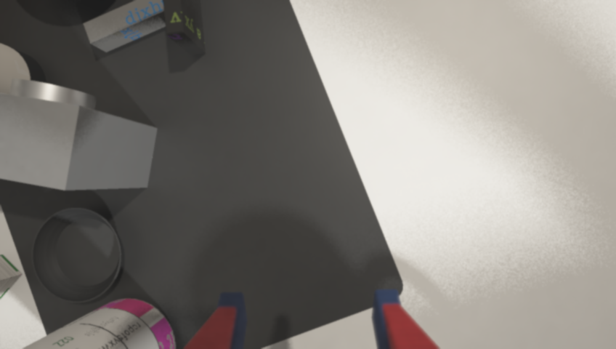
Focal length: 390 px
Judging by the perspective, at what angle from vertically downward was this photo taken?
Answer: ~5 degrees.
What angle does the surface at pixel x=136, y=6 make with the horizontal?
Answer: ~0 degrees.
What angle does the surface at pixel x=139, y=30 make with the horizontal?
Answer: ~90 degrees.
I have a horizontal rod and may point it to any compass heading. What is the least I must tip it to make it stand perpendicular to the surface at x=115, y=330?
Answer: ~0 degrees.
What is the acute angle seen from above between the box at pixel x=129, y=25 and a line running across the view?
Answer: ~21 degrees.
